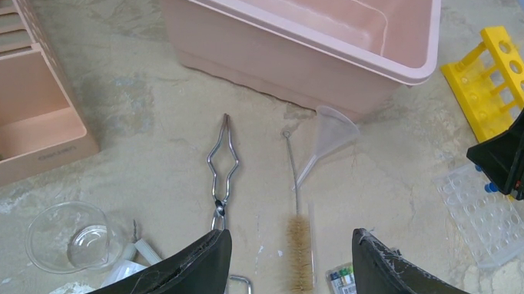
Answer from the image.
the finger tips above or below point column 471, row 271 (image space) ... above
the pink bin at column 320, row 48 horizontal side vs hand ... right
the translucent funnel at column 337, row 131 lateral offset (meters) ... right by 0.047
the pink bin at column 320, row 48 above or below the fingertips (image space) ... above
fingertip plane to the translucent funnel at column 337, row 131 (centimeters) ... 25.5
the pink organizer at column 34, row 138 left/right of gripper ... left
